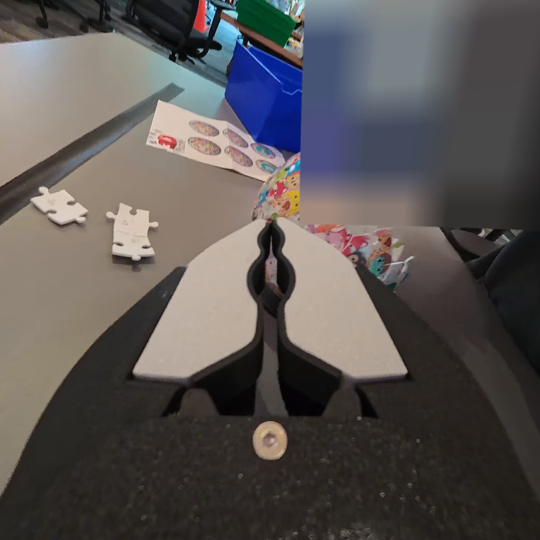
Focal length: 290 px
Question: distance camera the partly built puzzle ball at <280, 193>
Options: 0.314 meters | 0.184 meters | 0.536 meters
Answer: 0.184 meters

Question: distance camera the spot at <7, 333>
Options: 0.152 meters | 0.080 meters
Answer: 0.152 meters

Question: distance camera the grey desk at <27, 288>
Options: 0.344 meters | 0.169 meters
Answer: 0.169 meters

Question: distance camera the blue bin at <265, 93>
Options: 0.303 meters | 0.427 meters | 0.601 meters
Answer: 0.427 meters

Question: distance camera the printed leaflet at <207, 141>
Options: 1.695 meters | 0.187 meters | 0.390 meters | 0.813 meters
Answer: 0.390 meters

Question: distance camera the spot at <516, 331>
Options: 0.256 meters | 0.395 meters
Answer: 0.395 meters

